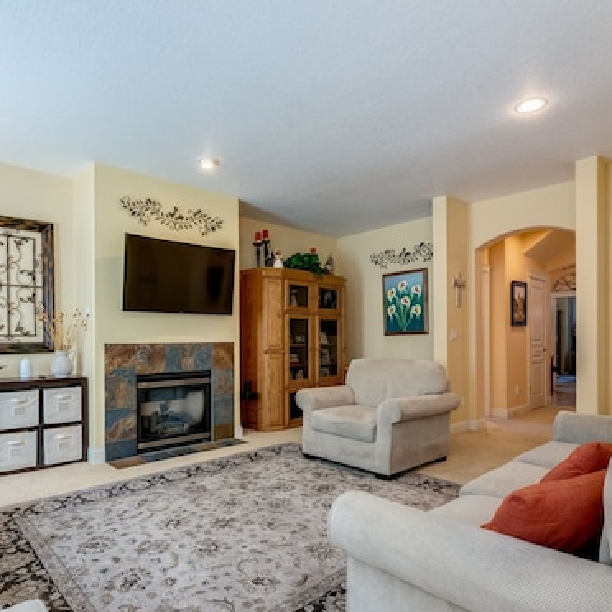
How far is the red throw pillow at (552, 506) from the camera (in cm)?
110.7
